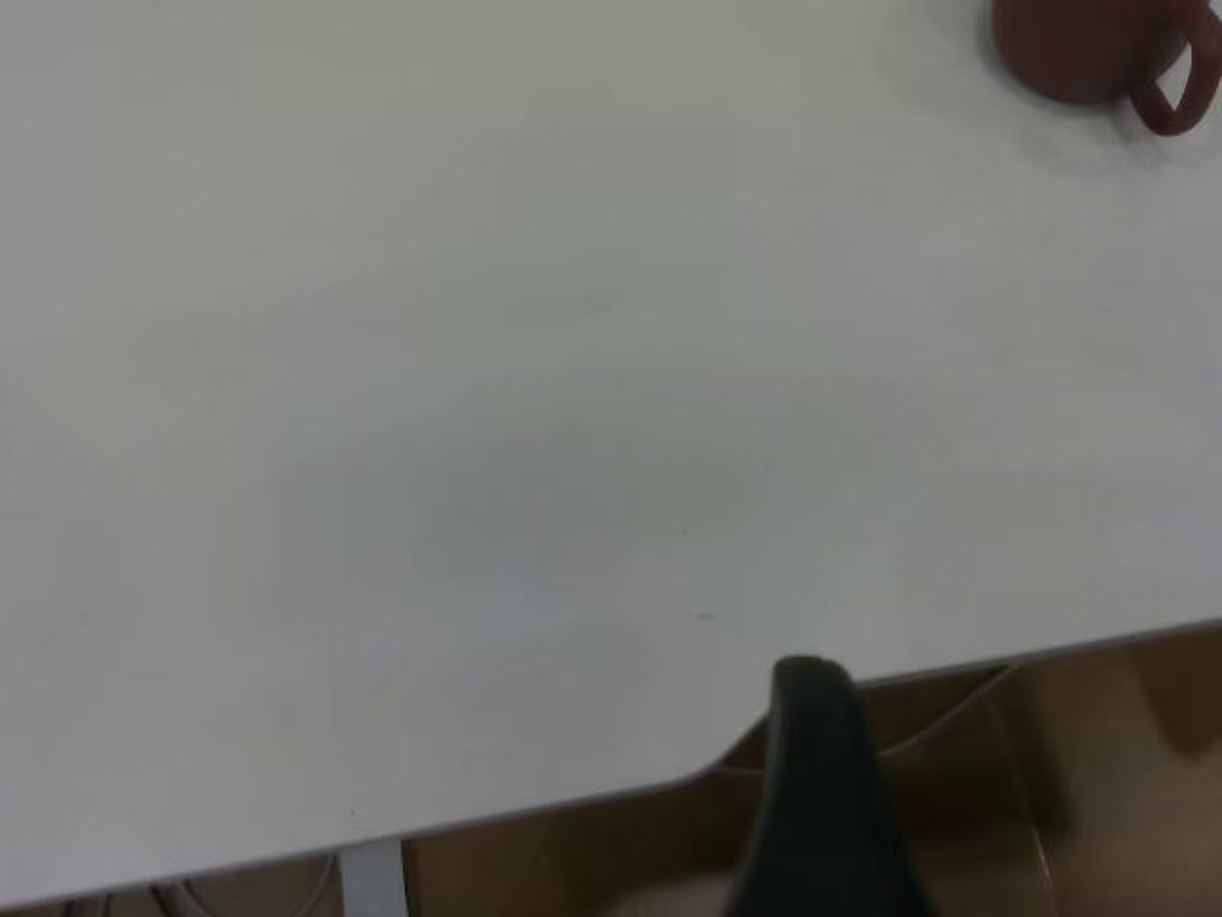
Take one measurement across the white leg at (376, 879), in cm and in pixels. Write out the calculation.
Physical size ≈ 7.0 cm
Edges: (342, 882), (403, 877)
Apparent size = sqrt((403 - 342)^2 + (882 - 877)^2) = 61 px
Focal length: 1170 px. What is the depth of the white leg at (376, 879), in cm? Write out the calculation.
Depth = focal length * physical size / apparent size = 1170 * 7.0 / 61 = 134.3 cm
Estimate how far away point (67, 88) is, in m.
0.587
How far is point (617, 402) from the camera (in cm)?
52.0
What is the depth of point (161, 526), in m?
0.504
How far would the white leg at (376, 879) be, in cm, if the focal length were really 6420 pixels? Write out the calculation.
Depth = focal length * physical size / apparent size = 6420 * 7.0 / 61 = 736.7 cm
